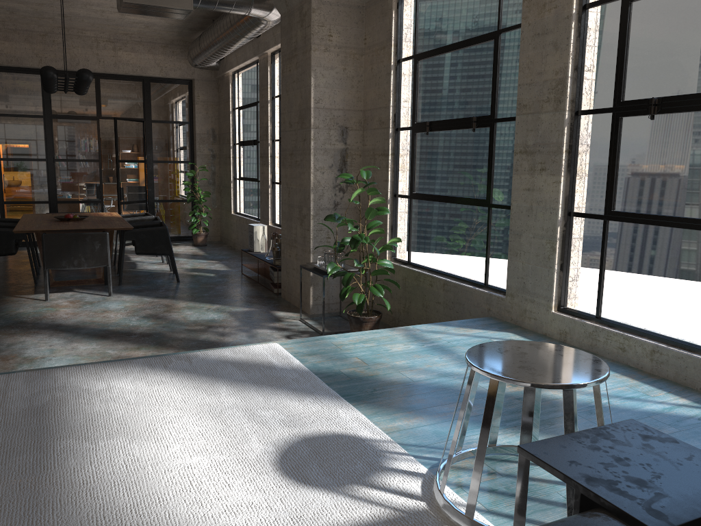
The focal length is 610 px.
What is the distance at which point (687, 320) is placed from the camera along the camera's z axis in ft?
10.4

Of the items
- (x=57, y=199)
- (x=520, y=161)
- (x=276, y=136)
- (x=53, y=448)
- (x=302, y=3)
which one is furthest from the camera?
(x=57, y=199)

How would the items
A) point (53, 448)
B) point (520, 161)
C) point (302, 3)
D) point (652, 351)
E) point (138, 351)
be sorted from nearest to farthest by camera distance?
point (53, 448)
point (652, 351)
point (520, 161)
point (138, 351)
point (302, 3)

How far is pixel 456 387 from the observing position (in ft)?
10.00

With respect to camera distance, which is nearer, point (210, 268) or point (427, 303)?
point (427, 303)

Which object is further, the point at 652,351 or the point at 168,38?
the point at 168,38

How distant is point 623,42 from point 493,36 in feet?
3.91

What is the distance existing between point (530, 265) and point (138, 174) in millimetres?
9144

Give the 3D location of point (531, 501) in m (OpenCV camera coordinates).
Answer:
(0.60, 0.79, 2.02)

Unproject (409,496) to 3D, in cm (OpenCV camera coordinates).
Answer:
(20, 78, 203)

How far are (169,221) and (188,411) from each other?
386 inches

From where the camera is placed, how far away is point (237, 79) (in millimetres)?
10641

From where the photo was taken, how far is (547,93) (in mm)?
3885

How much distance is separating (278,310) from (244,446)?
4.14 meters

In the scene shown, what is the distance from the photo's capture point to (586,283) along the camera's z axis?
3.78 m

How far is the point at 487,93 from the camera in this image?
14.9 ft

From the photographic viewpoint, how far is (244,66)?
400 inches

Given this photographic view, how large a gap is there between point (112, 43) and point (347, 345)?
9377mm

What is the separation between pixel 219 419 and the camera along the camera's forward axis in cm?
261

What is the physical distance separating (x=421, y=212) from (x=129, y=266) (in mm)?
5342

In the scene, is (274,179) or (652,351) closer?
(652,351)

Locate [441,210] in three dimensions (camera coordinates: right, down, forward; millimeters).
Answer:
(774, -447, 5178)

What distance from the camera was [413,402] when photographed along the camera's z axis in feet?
9.35
